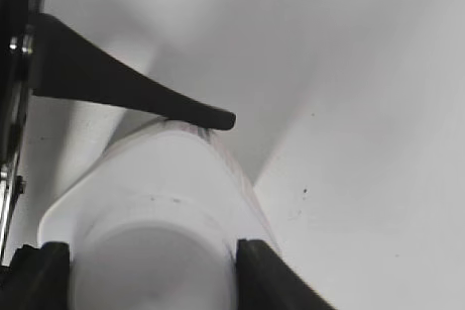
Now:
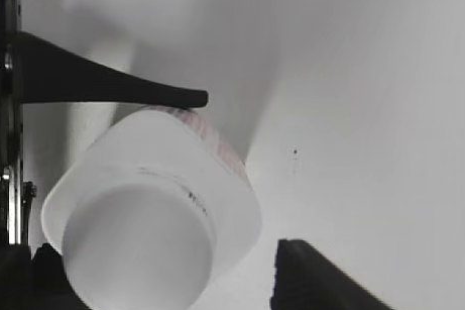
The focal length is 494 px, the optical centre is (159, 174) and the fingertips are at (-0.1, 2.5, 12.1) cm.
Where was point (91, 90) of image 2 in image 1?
[112, 93]
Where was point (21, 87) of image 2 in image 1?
[39, 78]
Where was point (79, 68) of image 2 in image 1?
[104, 68]
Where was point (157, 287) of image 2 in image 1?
out of view
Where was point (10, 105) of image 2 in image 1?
[18, 92]
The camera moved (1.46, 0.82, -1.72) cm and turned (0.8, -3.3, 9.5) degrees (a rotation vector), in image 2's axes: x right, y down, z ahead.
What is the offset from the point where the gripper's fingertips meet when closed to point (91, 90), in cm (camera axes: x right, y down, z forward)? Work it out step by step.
Same point in image 1: (112, 93)
Lens distortion: small
With the camera's turn undone = (112, 93) rotated by (-0.8, 3.3, -9.5) degrees = (128, 107)
Disparity in x = 128 - 91 = 37 px
Pixels from centre = 128 - 159 = -31 px
Depth = (focal length × move right - pixels from centre × move ahead) / disparity = (494 × 1.46 - (-31) × (-1.72)) / 37 = (721.24 - 53.32) / 37 = 667.92 / 37 = 18.1 cm
Right of the camera = (x - centre x) × depth / focal length = (91 - 159) × 18.1 / 494 = -2.5 cm
Down from the camera = (y - centre y) × depth / focal length = (90 - 174) × 18.1 / 494 = -3.1 cm
Offset = (right, down, depth) - fingertips = (-2.5, -3.1, 18.1) - (-0.1, 2.5, 12.1) = (-2.4, -5.6, 6.0) cm
Would closing now pinch that exact spot? no
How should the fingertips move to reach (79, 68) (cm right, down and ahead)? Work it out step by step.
Same point in image 1: (104, 68)
Lens distortion: small
With the camera's turn undone = (104, 68) rotated by (-0.8, 3.3, -9.5) degrees = (117, 84)
Disparity in x = 117 - 79 = 38 px
Pixels from centre = 117 - 159 = -42 px
Depth = (focal length × move right - pixels from centre × move ahead) / disparity = (494 × 1.46 - (-42) × (-1.72)) / 38 = (721.24 - 72.24) / 38 = 649 / 38 = 17.1 cm
Right of the camera = (x - centre x) × depth / focal length = (79 - 159) × 17.1 / 494 = -2.8 cm
Down from the camera = (y - centre y) × depth / focal length = (68 - 174) × 17.1 / 494 = -3.7 cm
Offset = (right, down, depth) - fingertips = (-2.8, -3.7, 17.1) - (-0.1, 2.5, 12.1) = (-2.7, -6.2, 5.0) cm
Would closing now pinch that exact spot? no
